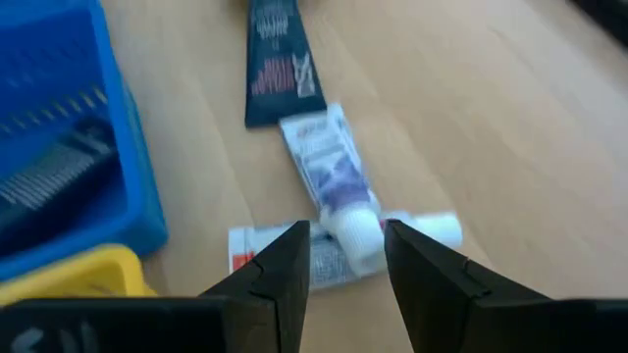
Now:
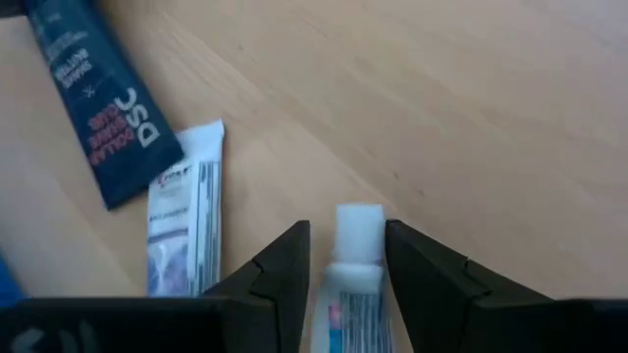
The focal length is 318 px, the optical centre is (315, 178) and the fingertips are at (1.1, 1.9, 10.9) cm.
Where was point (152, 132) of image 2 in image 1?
[310, 90]
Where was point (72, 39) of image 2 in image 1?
[279, 12]
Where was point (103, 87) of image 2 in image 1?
[286, 49]
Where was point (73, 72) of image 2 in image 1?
[271, 31]
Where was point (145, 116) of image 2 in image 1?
[310, 78]
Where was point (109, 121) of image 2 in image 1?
[279, 68]
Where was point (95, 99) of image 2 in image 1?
[277, 53]
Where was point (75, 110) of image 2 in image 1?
[254, 51]
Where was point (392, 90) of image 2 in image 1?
[472, 132]
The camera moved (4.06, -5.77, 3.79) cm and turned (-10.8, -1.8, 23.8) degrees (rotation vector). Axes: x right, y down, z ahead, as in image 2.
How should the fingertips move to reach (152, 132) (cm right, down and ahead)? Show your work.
Match in image 1: (310, 90)
Lens distortion: small
Without the rotation = (310, 90) rotated by (10.8, 1.8, -23.8) degrees = (269, 31)
Disparity in x = 269 - 152 = 117 px
Pixels from centre = 269 - 315 = -46 px
Depth = (focal length * move right - pixels from centre * move ahead) / disparity = (318 * 4.06 - (-46) * 3.79) / 117 = (1291.08 - (-174.34)) / 117 = 1465.42 / 117 = 12.5 cm
Right of the camera = (x - centre x) * depth / focal length = (152 - 315) * 12.5 / 318 = -6.4 cm
Down from the camera = (y - centre y) * depth / focal length = (132 - 178) * 12.5 / 318 = -1.8 cm
Offset = (right, down, depth) - fingertips = (-6.4, -1.8, 12.5) - (1.1, 1.9, 10.9) = (-7.5, -3.7, 1.6) cm
Is that point where the fingertips would close? no
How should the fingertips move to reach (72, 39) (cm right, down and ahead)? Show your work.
Match in image 1: (279, 12)
Lens distortion: small
Without the rotation = (279, 12) rotated by (10.8, 1.8, -23.8) degrees = (201, -39)
Disparity in x = 201 - 72 = 129 px
Pixels from centre = 201 - 315 = -114 px
Depth = (focal length * move right - pixels from centre * move ahead) / disparity = (318 * 4.06 - (-114) * 3.79) / 129 = (1291.08 - (-432.06)) / 129 = 1723.14 / 129 = 13.4 cm
Right of the camera ~ -10.4 cm
Down from the camera ~ -5.9 cm
Offset = (right, down, depth) - fingertips = (-10.4, -5.9, 13.4) - (1.1, 1.9, 10.9) = (-11.5, -7.8, 2.5) cm
Is that point where the fingertips would close? no
